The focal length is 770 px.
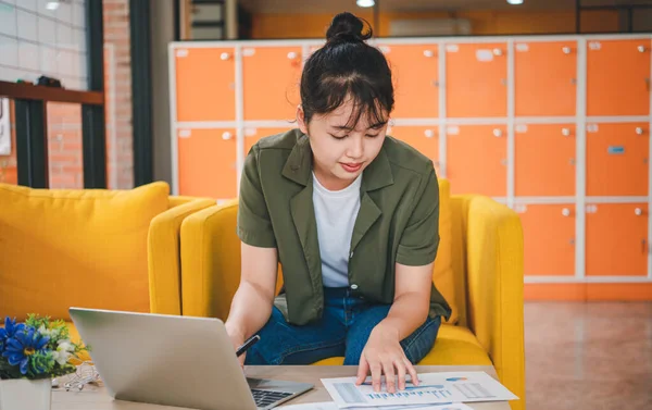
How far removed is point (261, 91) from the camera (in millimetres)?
4801

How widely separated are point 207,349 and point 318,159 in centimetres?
57

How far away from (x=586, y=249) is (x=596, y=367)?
63.9 inches

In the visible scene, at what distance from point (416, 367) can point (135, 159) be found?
3.86 meters

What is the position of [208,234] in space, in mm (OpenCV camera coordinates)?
(-304, 76, 1980)

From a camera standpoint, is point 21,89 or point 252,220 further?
point 21,89

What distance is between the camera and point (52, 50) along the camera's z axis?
12.0 feet

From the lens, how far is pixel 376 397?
1.15 metres

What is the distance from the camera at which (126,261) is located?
7.74 feet

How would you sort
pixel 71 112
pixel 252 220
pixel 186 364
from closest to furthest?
pixel 186 364 < pixel 252 220 < pixel 71 112

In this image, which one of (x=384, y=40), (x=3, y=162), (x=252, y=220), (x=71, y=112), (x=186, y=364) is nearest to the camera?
(x=186, y=364)

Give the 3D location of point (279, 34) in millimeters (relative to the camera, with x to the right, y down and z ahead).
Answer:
(-299, -1106, 4984)

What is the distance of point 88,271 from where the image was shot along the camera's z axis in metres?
2.36

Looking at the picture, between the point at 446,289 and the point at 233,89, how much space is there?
2.96 meters

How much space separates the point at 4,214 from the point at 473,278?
143 centimetres

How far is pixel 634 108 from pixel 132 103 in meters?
3.11

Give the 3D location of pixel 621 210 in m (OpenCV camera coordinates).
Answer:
(1.82, 0.03, 4.75)

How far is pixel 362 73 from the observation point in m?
1.45

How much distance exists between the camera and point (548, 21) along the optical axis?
193 inches

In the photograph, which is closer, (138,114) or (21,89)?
(21,89)

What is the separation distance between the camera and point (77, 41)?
156 inches

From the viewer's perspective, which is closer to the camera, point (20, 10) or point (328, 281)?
point (328, 281)

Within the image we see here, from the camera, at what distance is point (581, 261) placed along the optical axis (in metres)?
4.76
